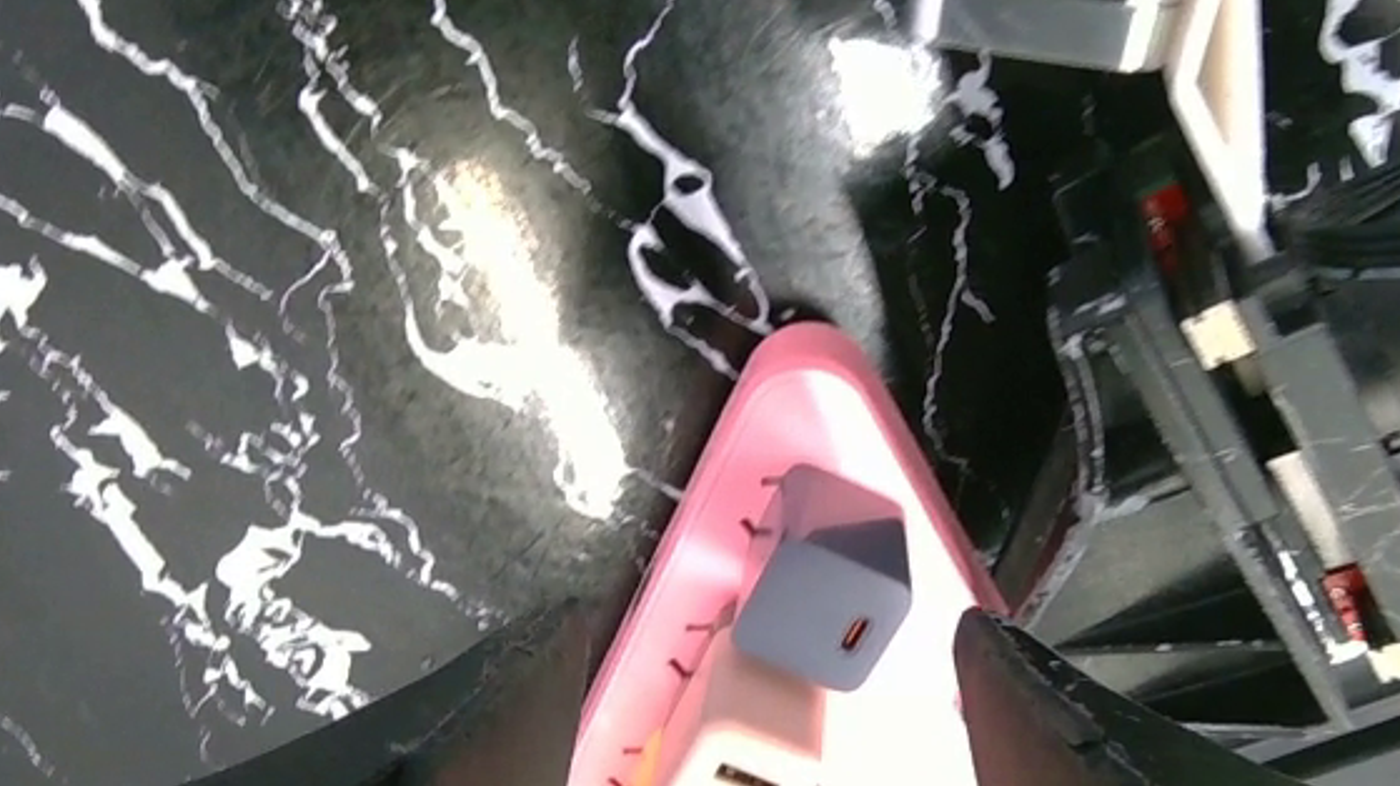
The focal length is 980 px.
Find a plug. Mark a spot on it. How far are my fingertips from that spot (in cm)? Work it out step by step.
Where the fingertips would meet: pixel (772, 626), depth: about 14.9 cm
Plug: pixel (822, 614), depth: about 18.2 cm
Ahead = object depth - fingertip depth = 18.2 - 14.9 = 3.3 cm
Right of the fingertips: about 0.9 cm
Down from the fingertips: about 0.2 cm
Straight-line distance = sqrt(ahead^2 + right^2 + down^2) = sqrt(3.3^2 + 0.9^2 + 0.2^2) = 3.4 cm
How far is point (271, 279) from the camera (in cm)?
21.7
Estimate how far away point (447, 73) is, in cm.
20.4
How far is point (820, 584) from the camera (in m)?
0.180
